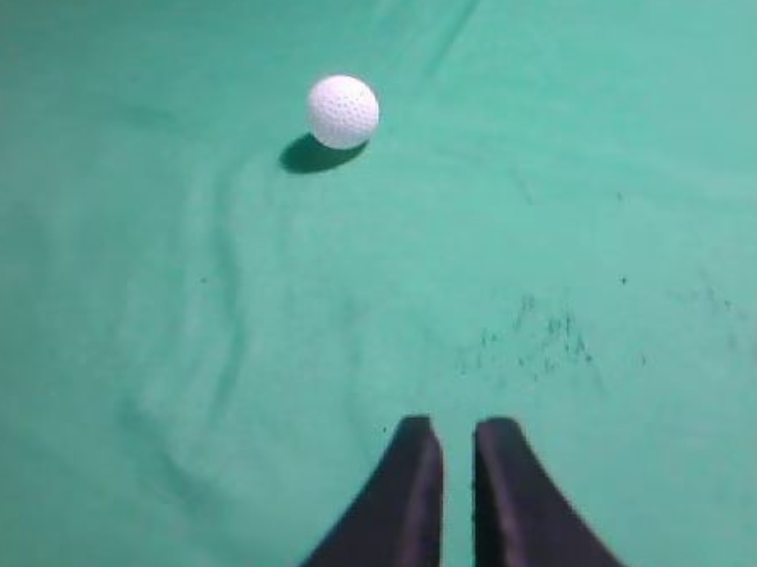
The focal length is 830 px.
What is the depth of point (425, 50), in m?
0.54
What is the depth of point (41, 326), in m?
0.42
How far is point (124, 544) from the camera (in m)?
0.33
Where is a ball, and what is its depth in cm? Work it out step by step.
Location: (342, 99)
Edges: (344, 75), (344, 148)
Size in pixels = 148 - 75 = 73 px
Actual size ≈ 4.0 cm
Depth = focal length · actual size / size in pixels = 830 · 4.0 / 73 = 45.5 cm
